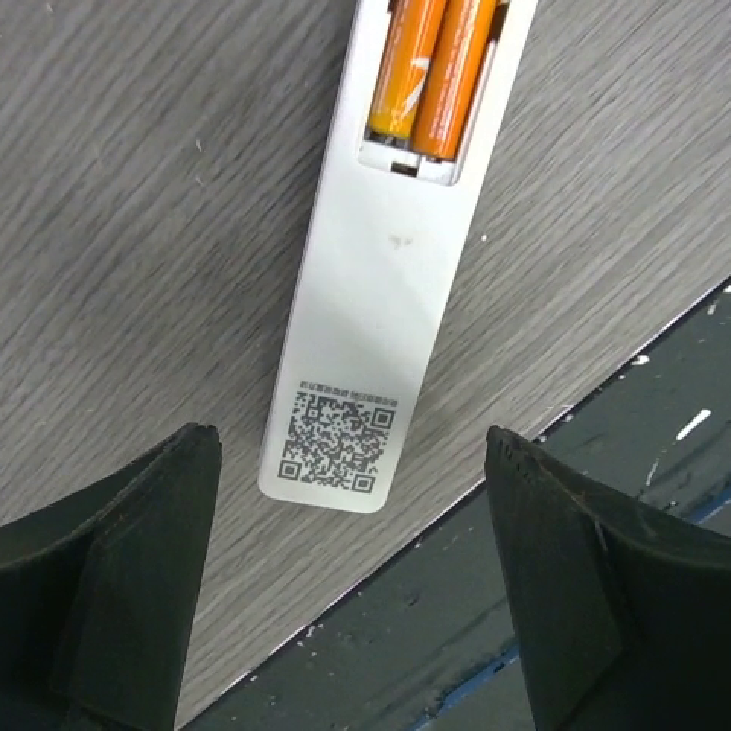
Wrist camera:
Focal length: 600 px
The Euclidean distance from the gripper fingertips to the orange battery seen at (410, 29) is 0.09m.
